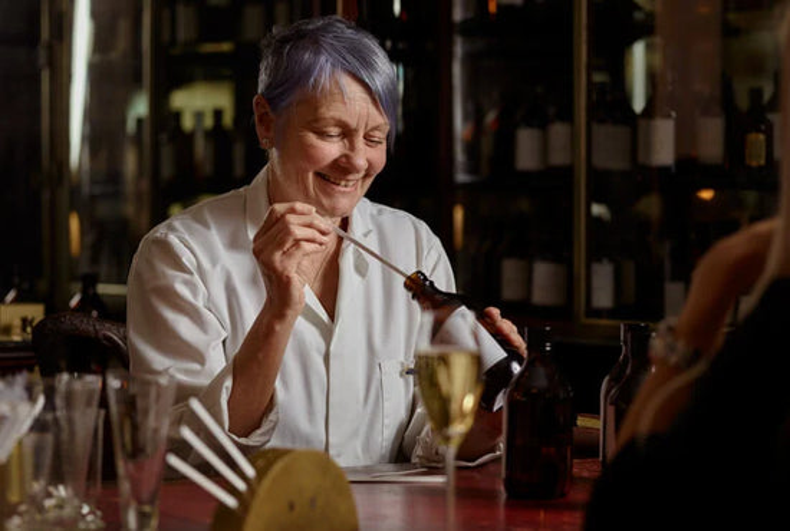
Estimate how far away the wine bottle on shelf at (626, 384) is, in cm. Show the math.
Opposite edges: (644, 322), (600, 461)
Real size ≈ 19.6 cm
Size in the image = √((644 - 600)² + (461 - 322)²) = 146 px
Focal length ≈ 1220 px
Distance = focal length · real size / size in the image = 1220 · 19.6 / 146 = 163.8 cm
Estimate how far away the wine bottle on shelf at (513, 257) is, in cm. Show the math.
Opposite edges: (516, 211), (516, 303)
Real size ≈ 29.4 cm
Size in the image = 303 - 211 = 92 px
Distance = focal length · real size / size in the image = 1220 · 29.4 / 92 = 389.9 cm
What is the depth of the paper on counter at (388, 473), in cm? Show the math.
Opposite edges: (345, 472), (445, 474)
Real size ≈ 14.0 cm
Size in the image = √((445 - 345)² + (474 - 472)²) = 100 px
Distance = focal length · real size / size in the image = 1220 · 14.0 / 100 = 170.8 cm
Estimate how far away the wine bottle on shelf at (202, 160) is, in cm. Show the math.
Opposite edges: (197, 110), (205, 196)
Real size ≈ 35.3 cm
Size in the image = √((205 - 197)² + (196 - 110)²) = 86 px
Distance = focal length · real size / size in the image = 1220 · 35.3 / 86 = 500.8 cm
